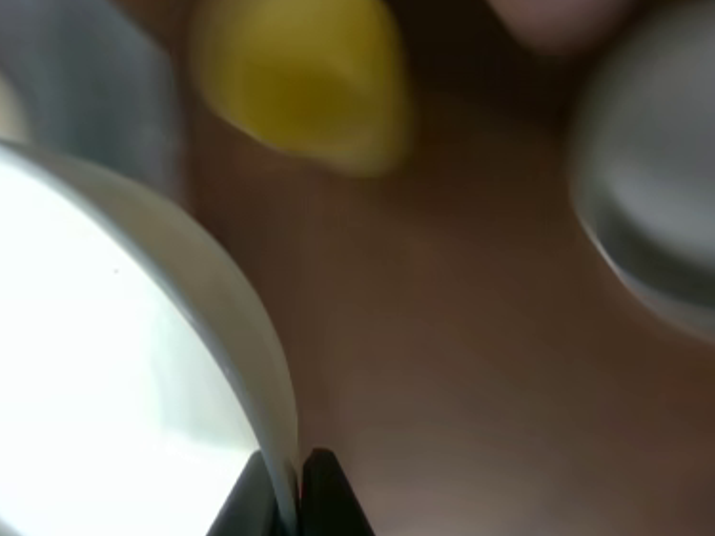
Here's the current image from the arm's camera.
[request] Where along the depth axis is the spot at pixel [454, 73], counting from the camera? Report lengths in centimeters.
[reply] about 32.7 cm
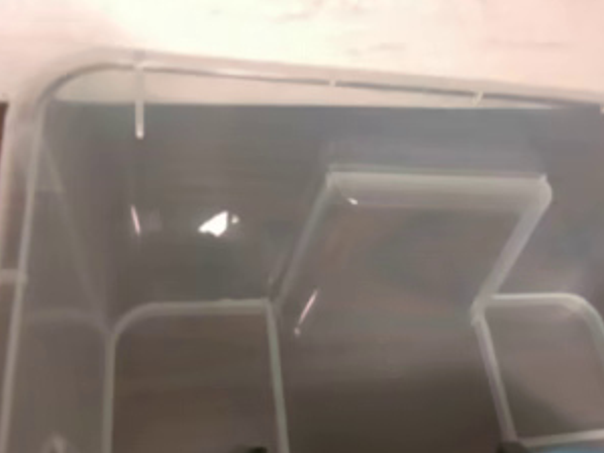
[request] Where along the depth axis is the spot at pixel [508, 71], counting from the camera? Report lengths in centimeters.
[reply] about 41.3 cm
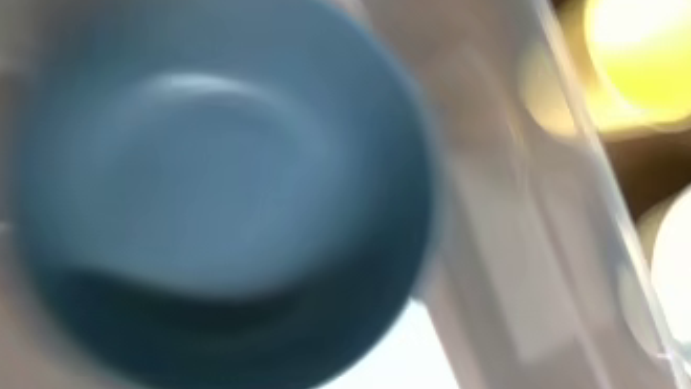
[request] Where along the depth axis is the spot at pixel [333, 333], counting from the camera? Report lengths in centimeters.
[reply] about 30.2 cm
